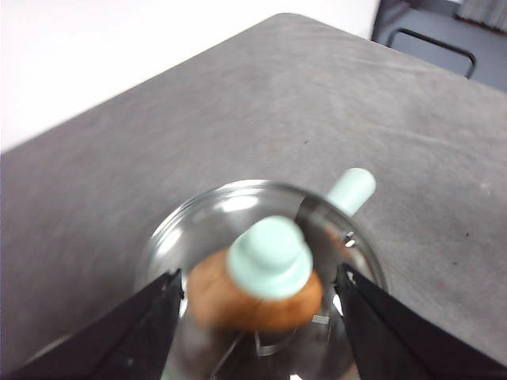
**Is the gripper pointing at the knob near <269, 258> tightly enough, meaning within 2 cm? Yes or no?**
No

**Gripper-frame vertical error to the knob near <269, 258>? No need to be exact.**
Down 3 cm

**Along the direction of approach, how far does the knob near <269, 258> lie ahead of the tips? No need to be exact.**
7 cm

